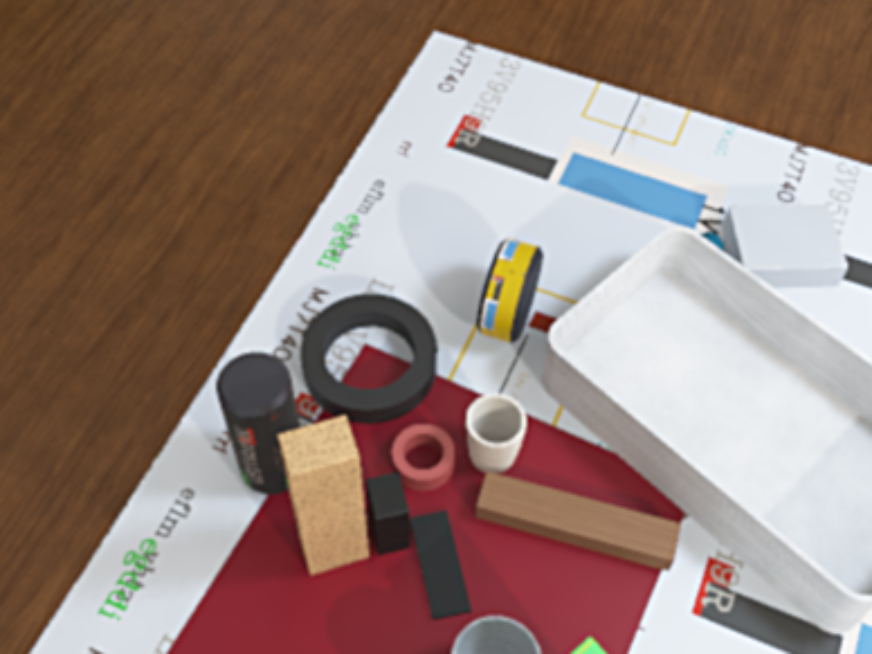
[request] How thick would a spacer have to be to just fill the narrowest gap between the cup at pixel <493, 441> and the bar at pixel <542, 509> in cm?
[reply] About 0.6 centimeters
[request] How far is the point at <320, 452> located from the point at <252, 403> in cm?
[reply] About 8.4 centimeters
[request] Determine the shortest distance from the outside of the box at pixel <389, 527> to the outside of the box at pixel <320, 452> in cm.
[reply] About 0.7 centimeters
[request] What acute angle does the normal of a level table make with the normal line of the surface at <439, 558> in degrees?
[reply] About 0 deg
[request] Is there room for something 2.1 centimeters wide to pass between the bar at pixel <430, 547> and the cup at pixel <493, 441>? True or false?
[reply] True
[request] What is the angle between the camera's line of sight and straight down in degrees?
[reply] About 33 deg
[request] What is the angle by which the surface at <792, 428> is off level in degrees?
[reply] About 0 deg
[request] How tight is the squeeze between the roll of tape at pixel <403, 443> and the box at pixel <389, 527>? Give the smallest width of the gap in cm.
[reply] About 2.1 centimeters
